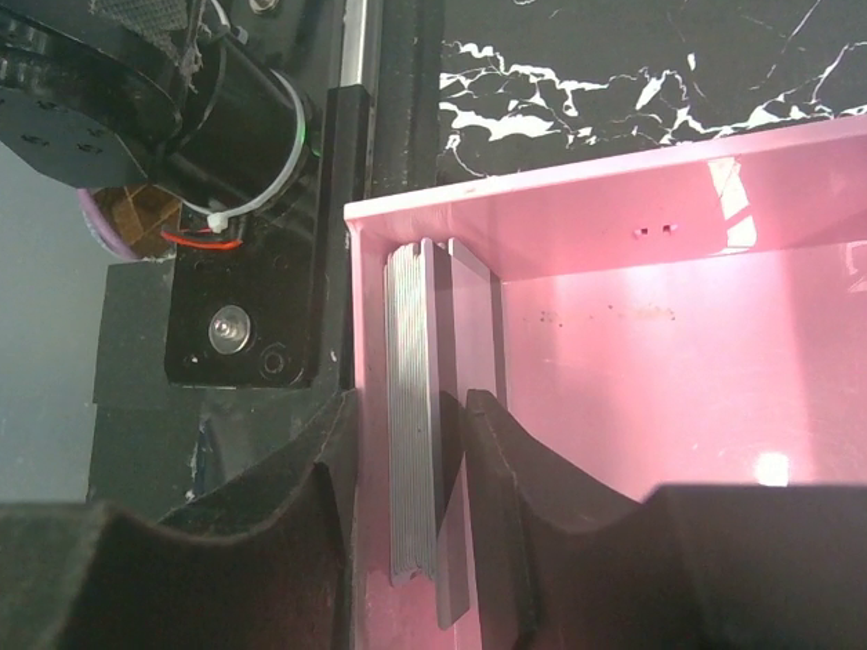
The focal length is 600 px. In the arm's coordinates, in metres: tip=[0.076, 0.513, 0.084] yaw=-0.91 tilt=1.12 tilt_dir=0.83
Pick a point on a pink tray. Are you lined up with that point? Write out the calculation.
Pink tray: pixel (719, 167)
Spot straight below the gripper: (390, 395)
Error right in the image ≈ 0.079 m
Error up in the image ≈ 0.043 m
Image right, in the arm's axes = (cos(yaw), sin(yaw)) = (cos(-0.91), sin(-0.91)) = (0.614, -0.790)
Image up, in the arm's axes = (-sin(yaw), cos(yaw)) = (0.790, 0.614)
Move = error right · image right + error up · image up = 0.079 · (0.614, -0.790) + 0.043 · (0.790, 0.614) = (0.082, -0.036) m
New position = tip + move = (0.076, 0.513) + (0.082, -0.036) = (0.158, 0.477) m
Distance to move = √(0.082² + (-0.036)²) = 0.090 m
Lined up (within 0.02 m)? 0.090 ≥ 0.02, so no
